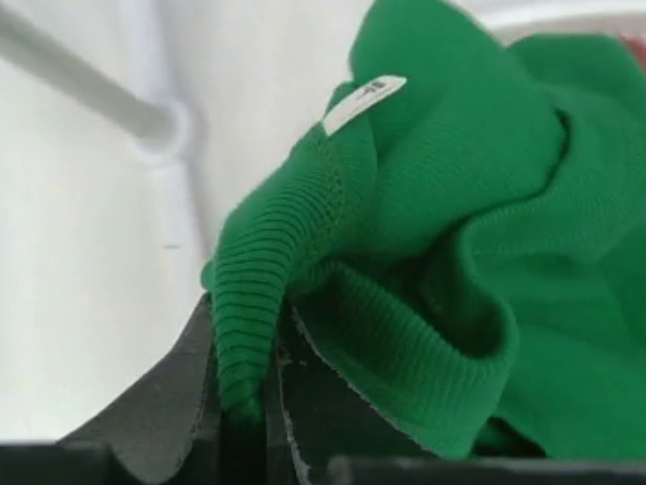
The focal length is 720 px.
From where this photo was taken, how far away is the point at (255, 385)?
(A) 94 millimeters
(B) 167 millimeters
(A)
Please report the distance between the lens and the point at (182, 185).
(A) 1093 millimeters
(B) 1583 millimeters
(C) 521 millimeters
(D) 754 millimeters
(C)
What's the 3D distance the point at (182, 185) to the point at (540, 271)?
(A) 527 millimeters
(B) 241 millimeters
(C) 356 millimeters
(C)
Work out how far the point at (487, 4) is from the point at (416, 352).
(A) 622 millimeters
(B) 439 millimeters
(C) 311 millimeters
(B)
Find the depth of the point at (595, 4).
(A) 3712 millimeters
(B) 425 millimeters
(C) 875 millimeters
(D) 1802 millimeters
(B)
is the point at (182, 414) nearer to camera compared to the point at (487, 4)
(A) Yes
(B) No
(A)
